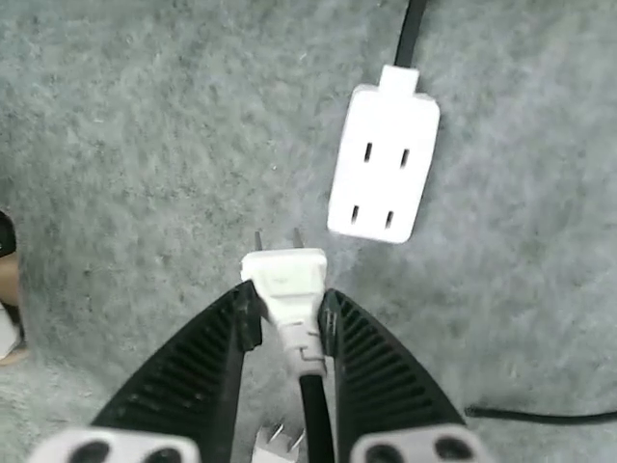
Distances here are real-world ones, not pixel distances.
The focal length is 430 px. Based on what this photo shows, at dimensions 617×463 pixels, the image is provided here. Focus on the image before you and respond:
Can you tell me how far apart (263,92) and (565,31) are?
0.327 feet

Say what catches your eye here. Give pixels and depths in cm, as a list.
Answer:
- white two-prong plug (284, 273): 12.7 cm

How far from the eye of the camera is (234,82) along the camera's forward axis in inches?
6.06

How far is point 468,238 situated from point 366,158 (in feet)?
0.195

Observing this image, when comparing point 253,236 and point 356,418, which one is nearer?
point 356,418

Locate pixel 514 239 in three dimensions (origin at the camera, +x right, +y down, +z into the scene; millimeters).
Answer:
(77, 3, 171)

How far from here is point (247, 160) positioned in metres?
0.167

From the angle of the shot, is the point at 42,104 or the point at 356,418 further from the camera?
the point at 42,104

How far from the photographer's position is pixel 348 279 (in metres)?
0.187

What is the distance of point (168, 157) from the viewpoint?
0.170 meters

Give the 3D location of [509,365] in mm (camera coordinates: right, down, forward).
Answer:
(88, 61, 201)

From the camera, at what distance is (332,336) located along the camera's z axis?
114 millimetres

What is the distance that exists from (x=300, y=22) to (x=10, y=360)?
0.719 ft

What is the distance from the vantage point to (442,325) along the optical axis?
19.4 cm

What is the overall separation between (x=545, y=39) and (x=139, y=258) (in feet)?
0.575

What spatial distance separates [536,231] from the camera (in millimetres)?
169

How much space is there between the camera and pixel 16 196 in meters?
0.184

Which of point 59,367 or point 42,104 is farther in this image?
point 59,367
